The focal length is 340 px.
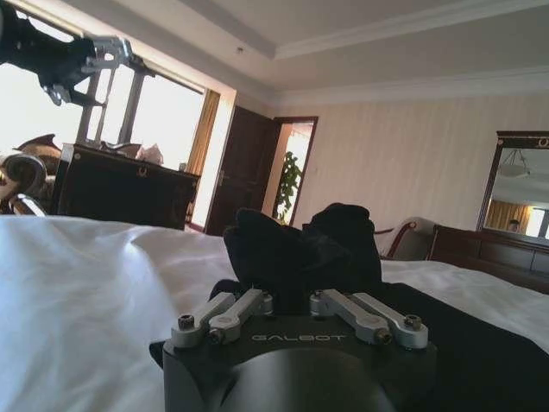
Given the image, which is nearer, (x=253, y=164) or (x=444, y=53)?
(x=444, y=53)

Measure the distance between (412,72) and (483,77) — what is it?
2.247 ft

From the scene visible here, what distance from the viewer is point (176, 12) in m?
3.575

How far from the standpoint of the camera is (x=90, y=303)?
0.302m

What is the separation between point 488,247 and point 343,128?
2.383 m

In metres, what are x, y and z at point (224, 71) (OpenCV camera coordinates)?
(-0.704, -1.914, 4.804)

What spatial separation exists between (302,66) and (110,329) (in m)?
4.321

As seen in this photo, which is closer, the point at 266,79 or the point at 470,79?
the point at 470,79

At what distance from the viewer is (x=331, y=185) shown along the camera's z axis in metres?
4.535

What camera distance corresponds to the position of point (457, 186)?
345.9 cm

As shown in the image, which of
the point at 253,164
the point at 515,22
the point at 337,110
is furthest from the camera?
the point at 253,164

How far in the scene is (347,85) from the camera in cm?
446.0

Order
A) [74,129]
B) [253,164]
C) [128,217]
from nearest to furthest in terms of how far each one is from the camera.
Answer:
[128,217] < [74,129] < [253,164]

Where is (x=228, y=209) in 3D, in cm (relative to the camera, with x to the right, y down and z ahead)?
(-70.9, 5.4, 521.2)

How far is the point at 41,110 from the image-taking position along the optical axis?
380.7 cm

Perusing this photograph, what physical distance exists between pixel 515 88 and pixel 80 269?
4013 mm

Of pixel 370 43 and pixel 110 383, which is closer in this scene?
pixel 110 383

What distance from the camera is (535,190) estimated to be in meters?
2.991

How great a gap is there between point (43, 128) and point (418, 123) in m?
4.302

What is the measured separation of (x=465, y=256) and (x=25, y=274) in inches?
126.68

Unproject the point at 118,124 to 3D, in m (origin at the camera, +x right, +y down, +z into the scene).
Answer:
(-2.131, -1.111, 4.597)

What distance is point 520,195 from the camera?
306.1 centimetres

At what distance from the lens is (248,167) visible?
210.11 inches
